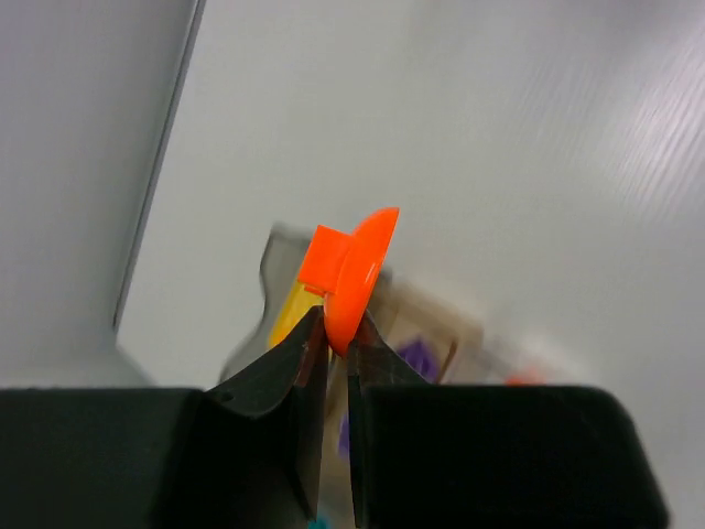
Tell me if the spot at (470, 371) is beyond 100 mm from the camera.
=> Yes.
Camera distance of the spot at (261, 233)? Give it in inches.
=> 16 in.
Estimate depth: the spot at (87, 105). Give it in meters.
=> 0.49 m.
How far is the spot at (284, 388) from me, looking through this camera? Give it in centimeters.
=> 8 cm.
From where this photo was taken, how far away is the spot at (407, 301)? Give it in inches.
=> 13 in.
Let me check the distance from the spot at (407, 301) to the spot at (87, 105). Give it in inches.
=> 17 in.
